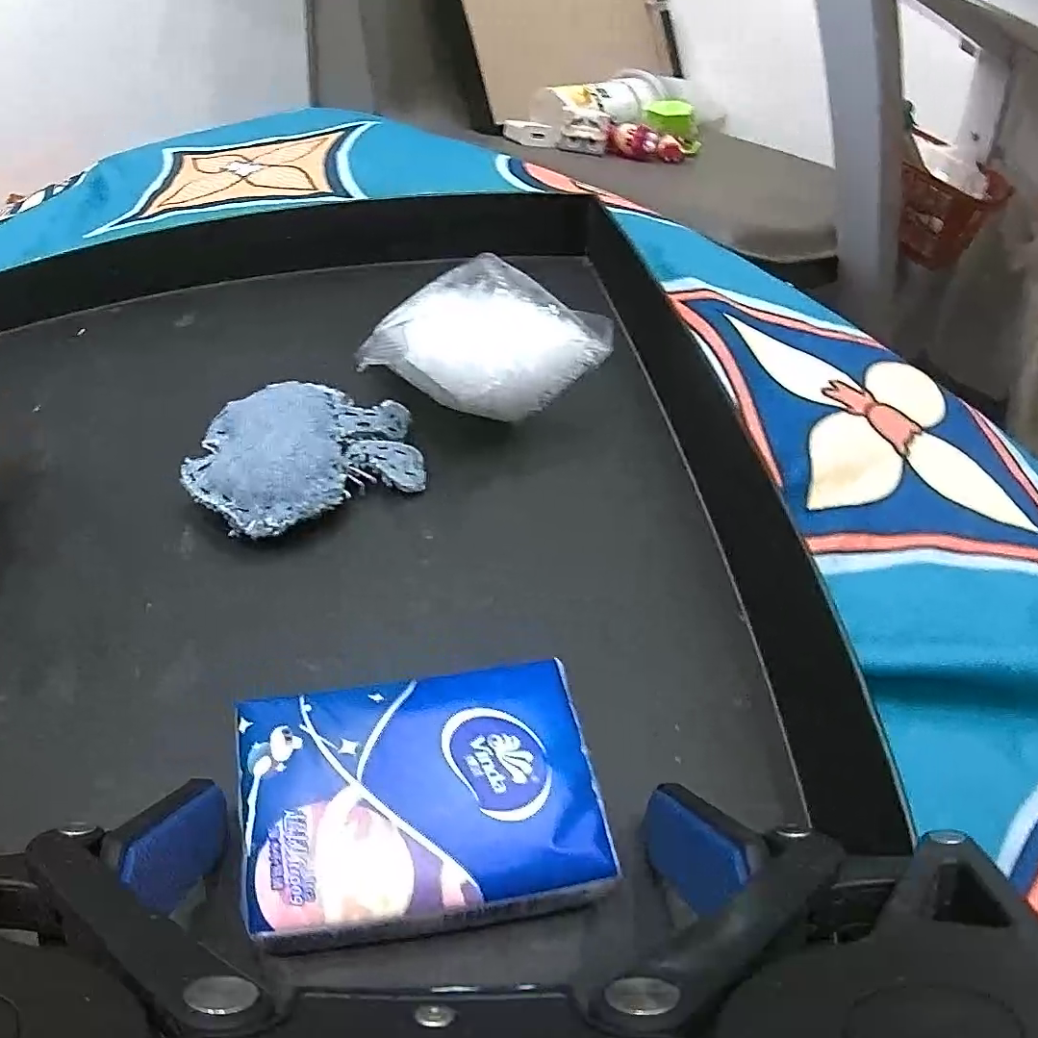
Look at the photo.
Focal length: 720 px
Q1. Scanning this image left to right, as in English, would you reach the black tray near (106,597) before or after the centre?
A1. before

Q2. Would the black tray near (106,597) mostly fit inside a crop of the image's left half?
A2. yes

